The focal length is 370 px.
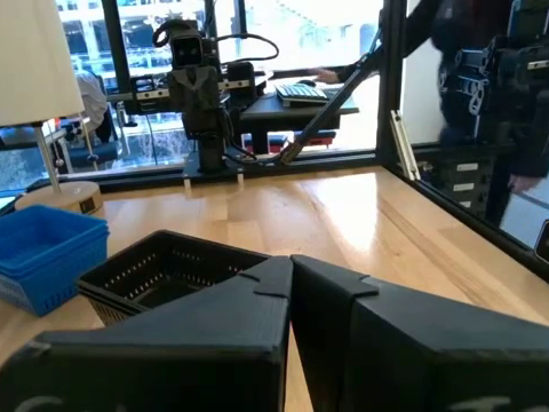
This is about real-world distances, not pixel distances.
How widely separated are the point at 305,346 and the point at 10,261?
518mm

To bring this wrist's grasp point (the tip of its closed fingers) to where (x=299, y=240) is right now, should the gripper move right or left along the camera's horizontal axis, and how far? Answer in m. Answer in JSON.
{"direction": "right", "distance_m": 0.029}

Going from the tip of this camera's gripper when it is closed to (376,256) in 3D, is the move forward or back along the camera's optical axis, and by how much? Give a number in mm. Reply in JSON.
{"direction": "forward", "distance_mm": 353}

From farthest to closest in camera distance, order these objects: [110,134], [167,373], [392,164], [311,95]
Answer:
1. [110,134]
2. [311,95]
3. [392,164]
4. [167,373]

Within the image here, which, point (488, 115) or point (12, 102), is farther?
point (488, 115)

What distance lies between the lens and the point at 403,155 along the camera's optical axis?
0.73m

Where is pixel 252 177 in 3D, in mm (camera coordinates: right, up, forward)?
(-48, 59, 781)

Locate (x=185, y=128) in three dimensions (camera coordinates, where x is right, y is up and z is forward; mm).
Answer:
(-173, 150, 713)

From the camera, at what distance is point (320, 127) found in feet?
2.49

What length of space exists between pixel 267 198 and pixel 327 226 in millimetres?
159

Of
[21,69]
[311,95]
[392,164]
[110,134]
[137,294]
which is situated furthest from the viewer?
[110,134]

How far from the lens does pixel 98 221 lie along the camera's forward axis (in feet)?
1.42

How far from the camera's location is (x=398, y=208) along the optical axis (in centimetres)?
59.0

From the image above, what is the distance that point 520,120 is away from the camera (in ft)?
2.64

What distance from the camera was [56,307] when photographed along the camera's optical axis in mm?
398

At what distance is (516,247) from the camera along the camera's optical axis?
45.1 centimetres

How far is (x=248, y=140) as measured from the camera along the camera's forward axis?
4.021 feet

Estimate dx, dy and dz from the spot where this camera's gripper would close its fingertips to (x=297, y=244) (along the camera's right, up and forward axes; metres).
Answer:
(0.026, -0.032, 0.393)

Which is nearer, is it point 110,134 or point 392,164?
point 392,164

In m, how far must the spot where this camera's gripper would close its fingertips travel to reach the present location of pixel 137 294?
0.32

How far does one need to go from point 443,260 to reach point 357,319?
42.9cm

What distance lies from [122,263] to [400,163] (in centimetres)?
57.6

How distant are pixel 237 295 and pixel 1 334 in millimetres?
418

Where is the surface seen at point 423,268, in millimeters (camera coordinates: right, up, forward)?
(171, -72, 433)

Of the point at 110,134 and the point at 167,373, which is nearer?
the point at 167,373

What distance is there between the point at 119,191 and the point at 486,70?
0.78 metres

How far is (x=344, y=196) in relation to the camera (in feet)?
2.14
